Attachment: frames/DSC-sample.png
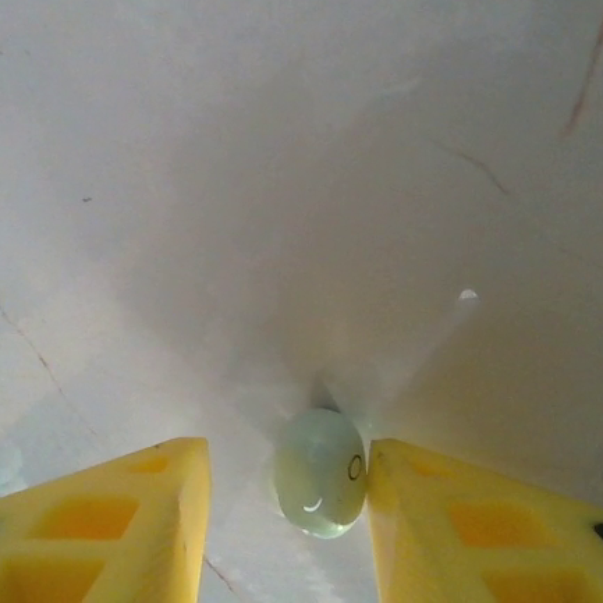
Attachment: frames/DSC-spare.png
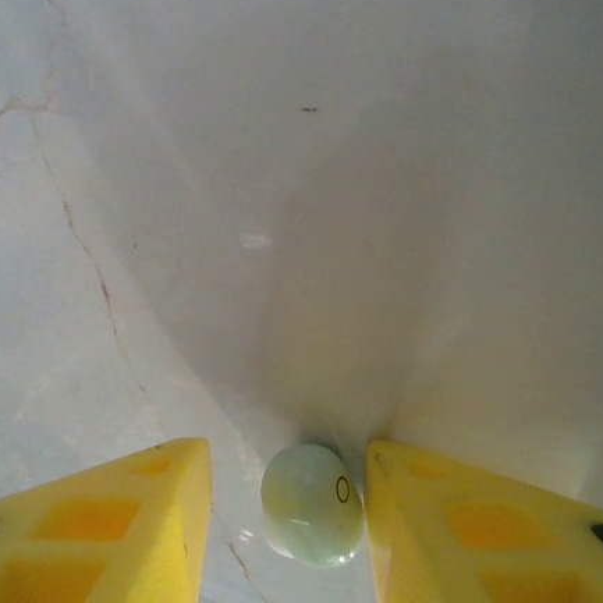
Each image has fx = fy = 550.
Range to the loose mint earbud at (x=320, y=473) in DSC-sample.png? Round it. 9 centimeters
